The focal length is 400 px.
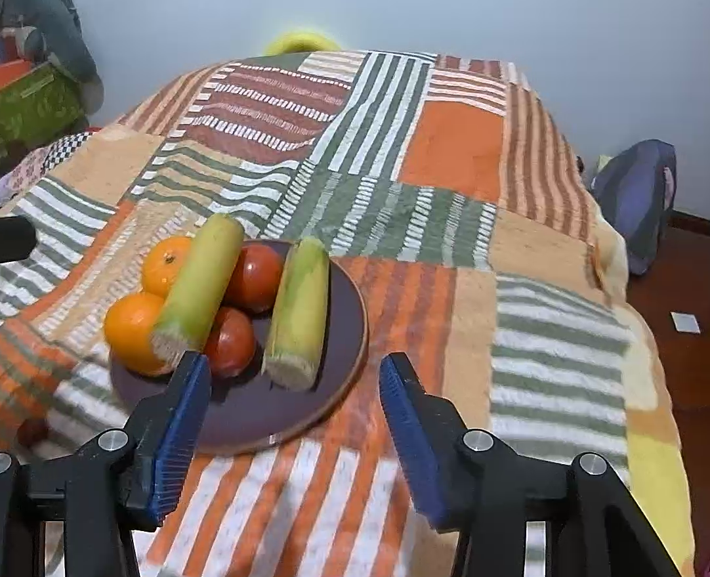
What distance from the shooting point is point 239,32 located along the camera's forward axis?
43.51 inches

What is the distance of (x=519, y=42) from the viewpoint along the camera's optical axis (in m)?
1.024

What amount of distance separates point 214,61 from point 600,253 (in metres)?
1.317

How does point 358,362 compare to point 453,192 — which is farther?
point 453,192

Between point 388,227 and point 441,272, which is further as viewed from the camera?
point 388,227

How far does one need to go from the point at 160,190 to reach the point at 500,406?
0.387 m

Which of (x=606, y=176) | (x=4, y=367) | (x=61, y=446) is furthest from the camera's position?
(x=606, y=176)

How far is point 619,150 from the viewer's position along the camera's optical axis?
1.205m

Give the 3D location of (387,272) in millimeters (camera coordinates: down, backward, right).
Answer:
(-13, -339, 27)

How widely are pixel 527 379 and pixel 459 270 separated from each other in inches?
4.45

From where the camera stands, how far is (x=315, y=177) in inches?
16.87

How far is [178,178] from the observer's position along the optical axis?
0.410 metres

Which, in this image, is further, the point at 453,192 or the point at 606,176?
the point at 606,176

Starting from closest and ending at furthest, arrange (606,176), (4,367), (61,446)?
1. (61,446)
2. (4,367)
3. (606,176)

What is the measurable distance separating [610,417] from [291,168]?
0.384 m

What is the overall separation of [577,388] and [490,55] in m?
1.165

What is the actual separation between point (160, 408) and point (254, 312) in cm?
21.7

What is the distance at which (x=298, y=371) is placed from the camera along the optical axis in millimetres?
237

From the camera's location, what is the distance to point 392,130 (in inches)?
18.58

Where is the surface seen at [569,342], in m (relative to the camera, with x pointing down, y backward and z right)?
(0.043, -0.283, 0.169)

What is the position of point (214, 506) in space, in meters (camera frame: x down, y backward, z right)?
(0.124, -0.195, -0.073)

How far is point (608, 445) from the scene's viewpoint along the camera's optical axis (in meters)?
0.234

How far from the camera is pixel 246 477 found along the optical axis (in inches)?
8.31
